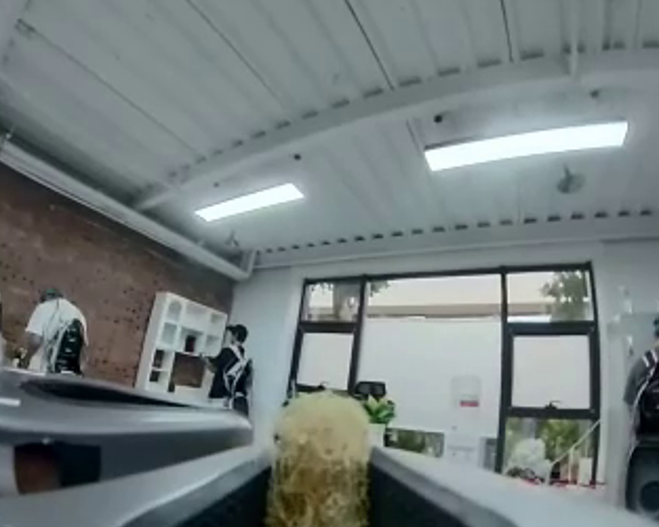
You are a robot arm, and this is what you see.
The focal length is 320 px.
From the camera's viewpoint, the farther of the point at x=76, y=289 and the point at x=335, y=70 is the point at x=76, y=289.
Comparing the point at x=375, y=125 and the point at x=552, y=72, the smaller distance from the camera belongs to the point at x=552, y=72.
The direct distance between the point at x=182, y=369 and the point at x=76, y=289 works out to 5.3 ft.
